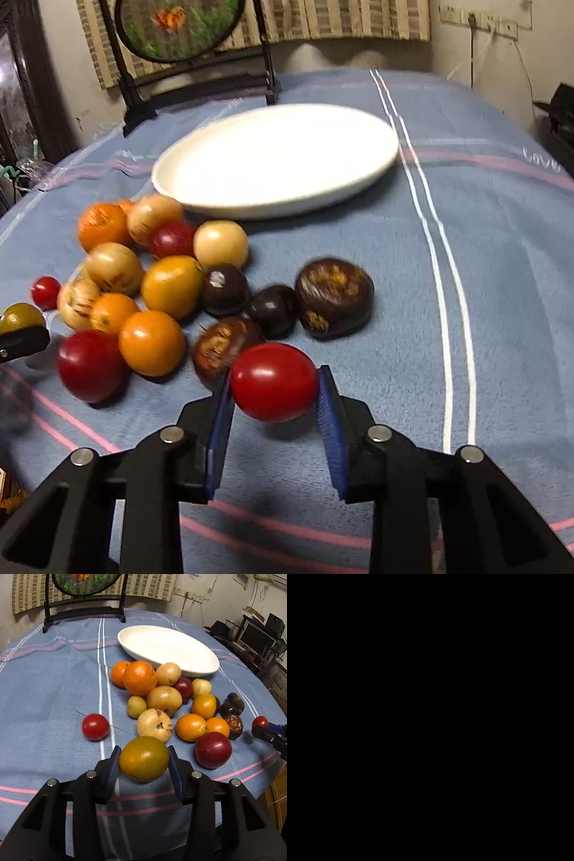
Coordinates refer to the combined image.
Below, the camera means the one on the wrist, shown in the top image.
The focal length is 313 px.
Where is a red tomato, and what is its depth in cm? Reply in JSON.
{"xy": [274, 373], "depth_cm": 10.4}
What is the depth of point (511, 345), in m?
0.139
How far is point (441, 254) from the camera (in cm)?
19.0
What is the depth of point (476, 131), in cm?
31.1
